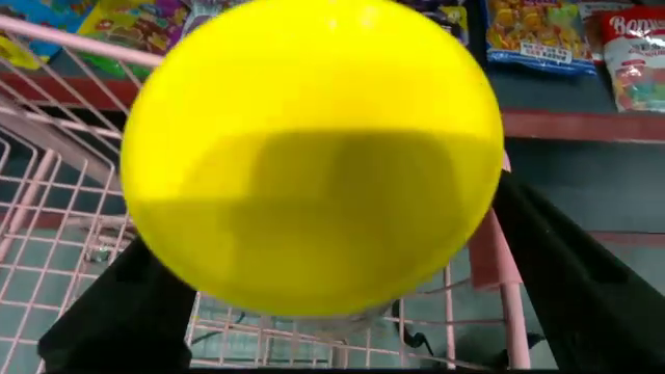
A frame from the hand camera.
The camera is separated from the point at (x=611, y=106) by 47.7 cm.
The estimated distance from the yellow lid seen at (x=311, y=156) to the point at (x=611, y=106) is 58.6 cm.
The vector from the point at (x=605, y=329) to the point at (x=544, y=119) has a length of 47.4 cm.
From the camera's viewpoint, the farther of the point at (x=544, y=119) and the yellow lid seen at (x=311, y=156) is the point at (x=544, y=119).
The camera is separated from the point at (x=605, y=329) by 7.2 cm.
